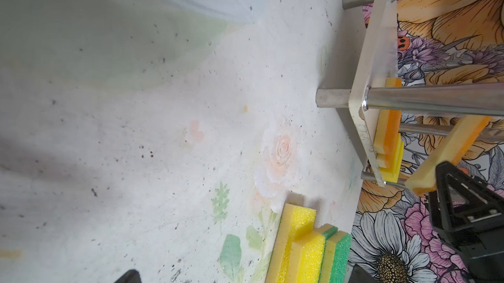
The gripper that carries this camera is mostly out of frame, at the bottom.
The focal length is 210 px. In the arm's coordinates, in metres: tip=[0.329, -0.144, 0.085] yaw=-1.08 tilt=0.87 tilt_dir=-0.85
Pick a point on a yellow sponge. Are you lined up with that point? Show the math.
Yellow sponge: at (297, 217)
Where the gripper would land, going straight down: (159, 218)
Error right in the picture ~ 0.173 m
Error up in the picture ~ -0.070 m
Picture right, in the arm's axes = (cos(yaw), sin(yaw)) = (cos(-1.08), sin(-1.08)) = (0.471, -0.882)
Picture up, in the arm's axes = (-sin(yaw), cos(yaw)) = (0.882, 0.471)
Move = error right * picture right + error up * picture up = 0.173 * (0.471, -0.882) + (-0.070) * (0.882, 0.471) = (0.020, -0.186) m
New position = tip + move = (0.329, -0.144) + (0.020, -0.186) = (0.349, -0.330) m
Length of the move = sqrt(0.020**2 + (-0.186)**2) = 0.187 m
Lined up (within 0.02 m)? 0.187 >= 0.02, so no
